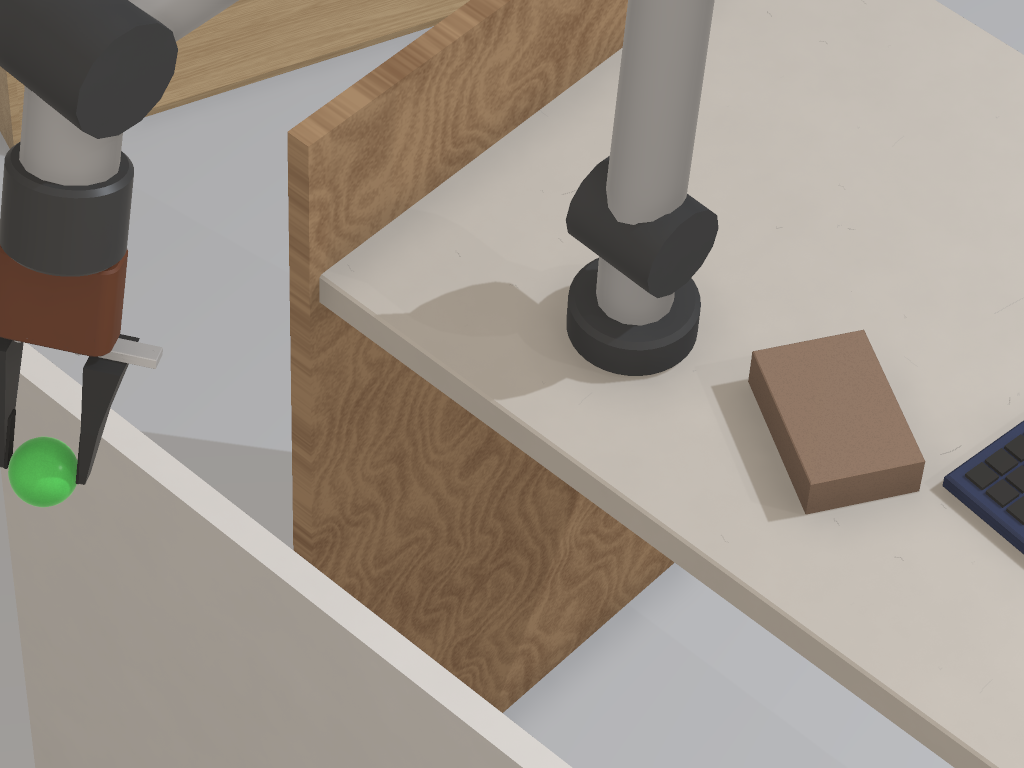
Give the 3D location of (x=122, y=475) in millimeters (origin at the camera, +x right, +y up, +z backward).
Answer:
(-243, -57, -2169)

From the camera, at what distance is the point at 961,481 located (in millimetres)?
2322

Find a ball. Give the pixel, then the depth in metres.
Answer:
(43, 471), 1.939 metres

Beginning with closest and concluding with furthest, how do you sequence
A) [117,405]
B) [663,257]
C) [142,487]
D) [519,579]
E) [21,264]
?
[21,264], [142,487], [663,257], [519,579], [117,405]

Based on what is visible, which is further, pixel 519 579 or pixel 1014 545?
pixel 519 579

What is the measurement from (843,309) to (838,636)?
0.935ft

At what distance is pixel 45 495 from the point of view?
1.944 metres

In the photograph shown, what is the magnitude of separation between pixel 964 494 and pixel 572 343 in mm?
291

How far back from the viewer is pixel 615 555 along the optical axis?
314.0 cm

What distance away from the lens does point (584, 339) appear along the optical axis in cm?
237.9

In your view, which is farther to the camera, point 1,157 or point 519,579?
point 1,157

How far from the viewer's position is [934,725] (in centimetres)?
221.2

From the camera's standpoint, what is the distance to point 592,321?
93.46 inches

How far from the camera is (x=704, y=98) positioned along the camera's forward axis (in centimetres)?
256.7

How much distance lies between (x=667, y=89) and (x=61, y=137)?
1.698 ft

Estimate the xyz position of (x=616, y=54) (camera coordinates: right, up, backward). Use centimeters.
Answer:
(7.8, 24.6, -259.4)

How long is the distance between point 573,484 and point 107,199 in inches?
23.74

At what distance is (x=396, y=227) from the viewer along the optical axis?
8.107 ft
